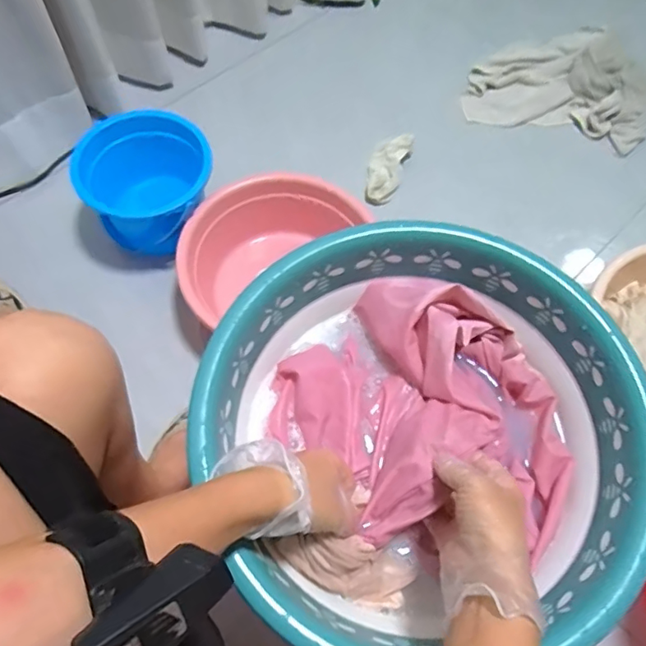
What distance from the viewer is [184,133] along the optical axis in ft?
2.928

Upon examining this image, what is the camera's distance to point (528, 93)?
45.15 inches

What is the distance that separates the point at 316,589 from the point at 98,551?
0.751 feet

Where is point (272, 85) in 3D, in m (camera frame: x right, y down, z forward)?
(-0.112, -0.522, 1.219)

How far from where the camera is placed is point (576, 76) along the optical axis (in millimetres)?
1149

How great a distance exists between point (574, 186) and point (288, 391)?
2.758 ft

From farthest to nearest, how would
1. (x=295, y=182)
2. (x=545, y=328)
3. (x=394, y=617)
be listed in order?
(x=295, y=182) → (x=545, y=328) → (x=394, y=617)

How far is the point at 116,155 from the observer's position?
0.888m

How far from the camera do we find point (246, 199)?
87.2 centimetres

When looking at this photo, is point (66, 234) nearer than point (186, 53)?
Yes

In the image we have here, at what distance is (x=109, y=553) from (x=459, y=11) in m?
1.474

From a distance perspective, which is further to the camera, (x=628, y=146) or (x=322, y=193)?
(x=628, y=146)

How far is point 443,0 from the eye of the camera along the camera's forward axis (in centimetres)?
135.5

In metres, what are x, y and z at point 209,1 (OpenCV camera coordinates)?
(-0.217, -0.618, 1.070)

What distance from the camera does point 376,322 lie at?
0.527 m

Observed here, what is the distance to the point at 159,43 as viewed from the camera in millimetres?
1038

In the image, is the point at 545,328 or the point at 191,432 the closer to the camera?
the point at 191,432

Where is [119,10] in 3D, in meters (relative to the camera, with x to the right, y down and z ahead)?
(-0.349, -0.536, 0.955)

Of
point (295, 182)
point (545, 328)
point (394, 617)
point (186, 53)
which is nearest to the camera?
point (394, 617)

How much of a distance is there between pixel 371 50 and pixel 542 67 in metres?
0.386

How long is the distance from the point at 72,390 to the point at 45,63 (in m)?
0.845

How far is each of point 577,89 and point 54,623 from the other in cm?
127.4

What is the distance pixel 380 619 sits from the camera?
0.420m
